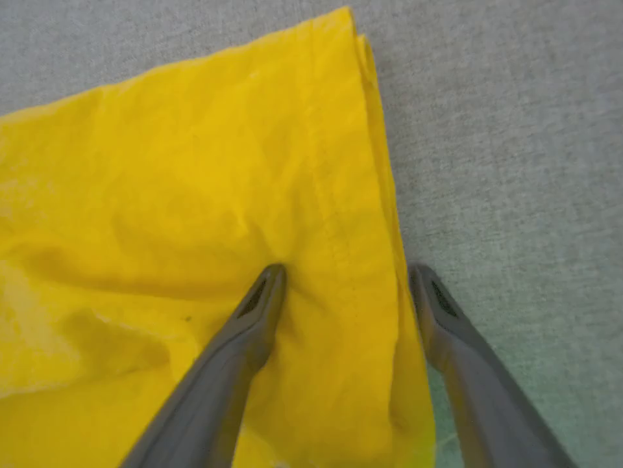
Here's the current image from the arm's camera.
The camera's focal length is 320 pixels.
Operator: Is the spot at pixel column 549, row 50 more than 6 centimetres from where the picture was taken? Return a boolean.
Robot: True
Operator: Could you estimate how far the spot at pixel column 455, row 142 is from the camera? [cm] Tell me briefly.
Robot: It's roughly 8.8 centimetres from the lens.
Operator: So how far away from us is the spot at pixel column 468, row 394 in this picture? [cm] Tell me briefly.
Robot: I'd estimate 6.3 centimetres.
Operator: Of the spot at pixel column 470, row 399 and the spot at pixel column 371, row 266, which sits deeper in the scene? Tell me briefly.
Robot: That's the spot at pixel column 371, row 266.
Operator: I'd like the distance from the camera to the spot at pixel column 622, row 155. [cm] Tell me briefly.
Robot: 7.5 centimetres from the camera.
